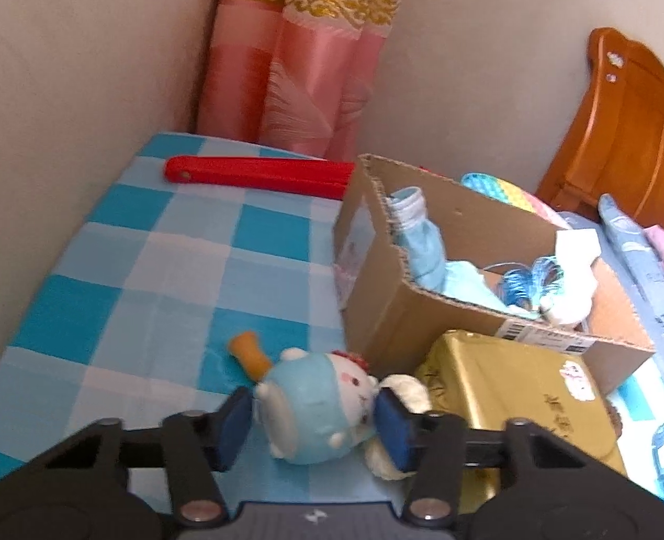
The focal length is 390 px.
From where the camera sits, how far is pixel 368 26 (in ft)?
1.497

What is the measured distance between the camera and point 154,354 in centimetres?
17.8

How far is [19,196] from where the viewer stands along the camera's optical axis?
0.486ft

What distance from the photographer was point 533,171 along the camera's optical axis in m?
1.136

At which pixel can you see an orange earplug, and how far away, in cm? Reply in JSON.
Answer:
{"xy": [247, 350], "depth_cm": 18.4}

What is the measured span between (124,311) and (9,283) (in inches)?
2.71

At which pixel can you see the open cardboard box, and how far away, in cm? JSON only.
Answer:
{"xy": [430, 313], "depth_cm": 16.5}

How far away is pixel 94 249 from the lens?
0.219 m

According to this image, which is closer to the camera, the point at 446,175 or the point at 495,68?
the point at 495,68

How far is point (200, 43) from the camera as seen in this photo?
423mm

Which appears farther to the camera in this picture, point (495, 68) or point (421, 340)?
point (495, 68)

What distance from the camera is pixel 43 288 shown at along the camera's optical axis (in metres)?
0.183

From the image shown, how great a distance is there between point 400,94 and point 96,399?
1.045 metres

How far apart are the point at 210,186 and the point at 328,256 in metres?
0.119

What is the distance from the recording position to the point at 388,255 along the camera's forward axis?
179 millimetres

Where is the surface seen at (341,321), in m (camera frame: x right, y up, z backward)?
(0.006, -0.031, -0.235)

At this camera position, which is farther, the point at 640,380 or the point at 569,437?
the point at 640,380

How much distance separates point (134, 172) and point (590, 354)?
369mm

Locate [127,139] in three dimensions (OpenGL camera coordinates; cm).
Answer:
(-17.4, 11.6, -29.1)
